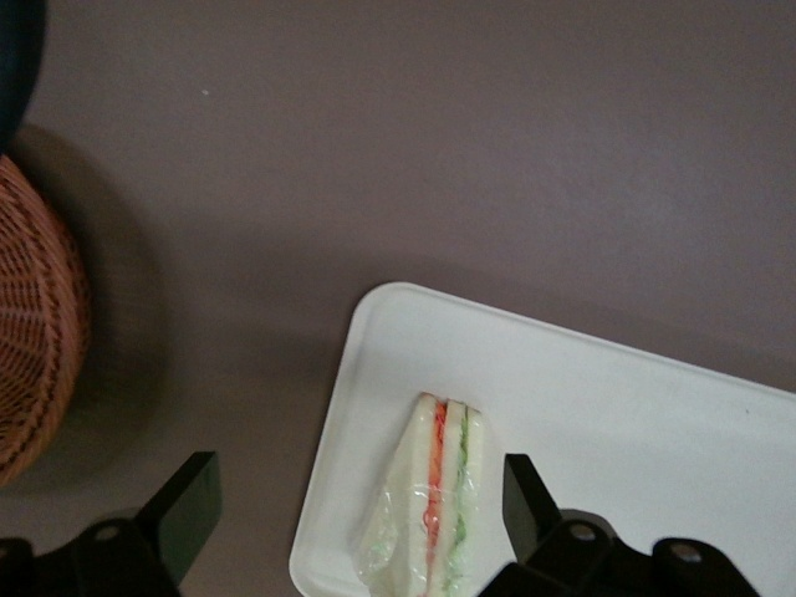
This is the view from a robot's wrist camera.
Question: In the camera's picture, would you move the gripper up or down to point at the sandwich at (x=430, y=510)?
(A) up (B) down
Answer: (B)

Question: Looking at the gripper, is the tray at (x=622, y=423) off to its left or its right?
(A) right (B) left
Answer: (A)

Question: the depth at the sandwich at (x=430, y=510)?
(A) 18.2 centimeters (B) 31.5 centimeters
Answer: (B)

Question: lateral delta fingertips to the sandwich at (x=430, y=510)
(A) 3.2 centimeters to the right (B) 3.2 centimeters to the left
Answer: (A)

